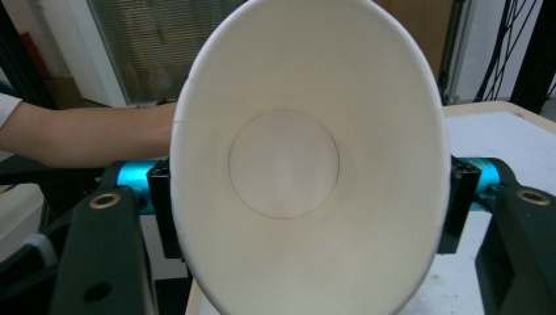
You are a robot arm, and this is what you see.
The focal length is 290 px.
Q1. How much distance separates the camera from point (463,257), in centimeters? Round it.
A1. 26 centimeters

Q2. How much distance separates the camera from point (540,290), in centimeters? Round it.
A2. 5 centimeters

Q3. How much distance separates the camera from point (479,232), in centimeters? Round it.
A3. 29 centimeters

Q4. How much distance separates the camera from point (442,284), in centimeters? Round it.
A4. 24 centimeters

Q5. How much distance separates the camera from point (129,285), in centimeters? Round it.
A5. 5 centimeters

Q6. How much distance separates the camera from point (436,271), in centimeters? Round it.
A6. 26 centimeters

